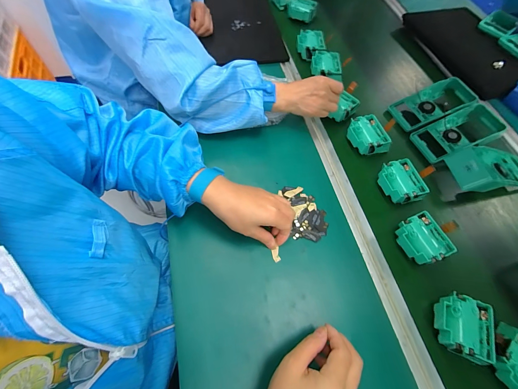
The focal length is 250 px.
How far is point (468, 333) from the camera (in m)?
0.331
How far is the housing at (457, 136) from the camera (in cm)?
53.4
